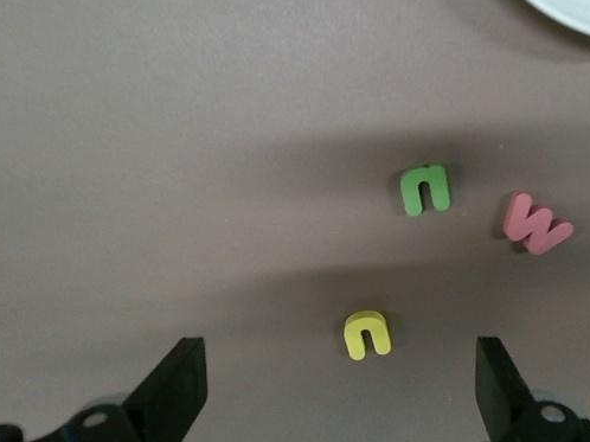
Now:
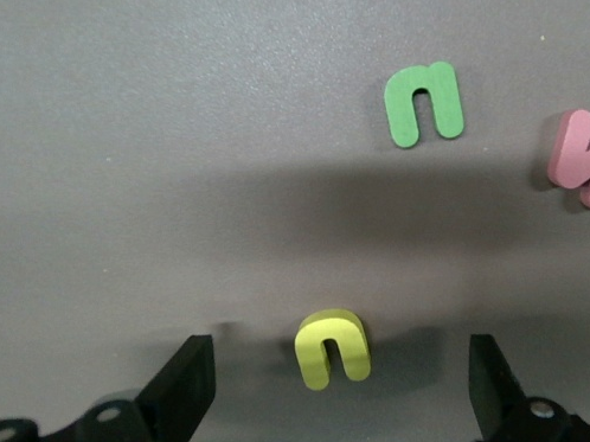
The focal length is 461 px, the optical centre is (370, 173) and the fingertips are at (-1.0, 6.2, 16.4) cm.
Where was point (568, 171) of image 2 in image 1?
[514, 230]
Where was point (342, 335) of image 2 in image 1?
[373, 327]
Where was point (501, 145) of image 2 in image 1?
[474, 211]
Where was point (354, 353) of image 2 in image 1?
[381, 338]
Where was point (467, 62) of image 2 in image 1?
[453, 161]
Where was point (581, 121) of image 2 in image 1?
[523, 200]
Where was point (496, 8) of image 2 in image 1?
[471, 128]
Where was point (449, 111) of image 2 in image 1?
[441, 195]
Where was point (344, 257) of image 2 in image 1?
[374, 280]
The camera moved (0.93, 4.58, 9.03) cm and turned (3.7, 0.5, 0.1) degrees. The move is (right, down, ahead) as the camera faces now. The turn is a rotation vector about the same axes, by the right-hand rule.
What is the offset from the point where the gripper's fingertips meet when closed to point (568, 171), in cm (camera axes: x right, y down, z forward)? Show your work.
Same point in image 1: (514, 230)
Lens distortion: small
Corrected for the turn = (514, 230) rotated by (-3.7, -0.5, -0.1) degrees = (511, 260)
Disparity in y = 260 - 171 = 89 px
Pixels from centre = 260 - 173 = 87 px
Depth = (focal length * move down - pixels from centre * move ahead) / disparity = (461 * 4.58 - 87 * 9.03) / 89 = (2111.38 - 785.61) / 89 = 1325.77 / 89 = 14.9 cm
Right of the camera = (x - centre x) * depth / focal length = (568 - 370) * 14.9 / 461 = 6.4 cm
Down from the camera = (y - centre y) * depth / focal length = (171 - 173) * 14.9 / 461 = -0.1 cm
From the fingertips = (right, down, depth) - fingertips = (6.4, -0.1, 14.9) - (-1.0, 6.2, 16.4) = (7.4, -6.3, -1.5) cm
Is that point where the fingertips would close? no
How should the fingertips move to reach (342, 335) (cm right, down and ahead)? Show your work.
Same point in image 1: (373, 327)
Lens distortion: small
Corrected for the turn = (373, 327) rotated by (-3.7, -0.5, -0.1) degrees = (369, 361)
Disparity in x = 369 - 342 = 27 px
Pixels from centre = 369 - 370 = -1 px
Depth = (focal length * move right - pixels from centre * move ahead) / disparity = (461 * 0.93 - (-1) * 9.03) / 27 = (428.73 - (-9.03)) / 27 = 437.76 / 27 = 16.2 cm
Right of the camera = (x - centre x) * depth / focal length = (342 - 370) * 16.2 / 461 = -1.0 cm
Down from the camera = (y - centre y) * depth / focal length = (335 - 173) * 16.2 / 461 = 5.7 cm
From the fingertips = (right, down, depth) - fingertips = (-1.0, 5.7, 16.2) - (-1.0, 6.2, 16.4) = (0.0, -0.5, -0.2) cm
Is that point where the fingertips would close? yes
